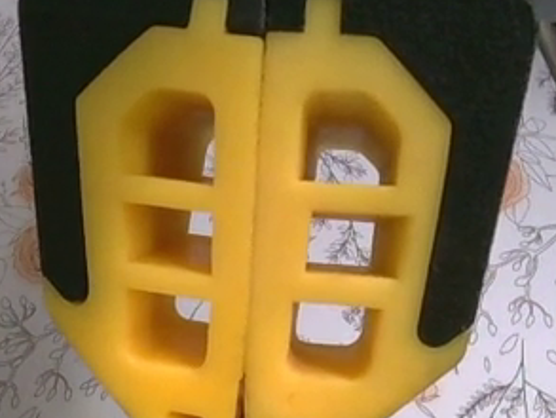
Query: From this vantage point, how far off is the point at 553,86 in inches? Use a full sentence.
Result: Seen from the camera, the point at 553,86 lies at a depth of 14.8 inches.
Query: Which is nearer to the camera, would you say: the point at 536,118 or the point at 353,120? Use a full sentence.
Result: Of the point at 536,118 and the point at 353,120, the shallower in depth is the point at 353,120.
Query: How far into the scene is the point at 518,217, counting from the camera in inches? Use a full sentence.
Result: The picture puts the point at 518,217 at a depth of 13.3 inches.
